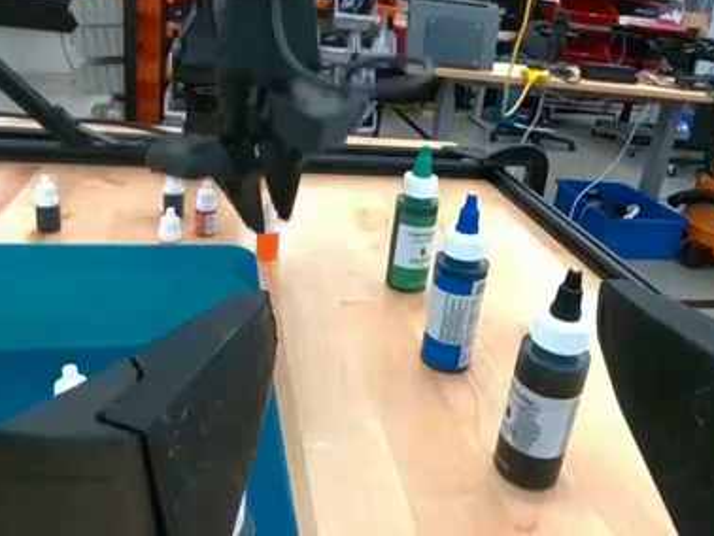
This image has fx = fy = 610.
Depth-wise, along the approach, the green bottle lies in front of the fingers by 353 mm.
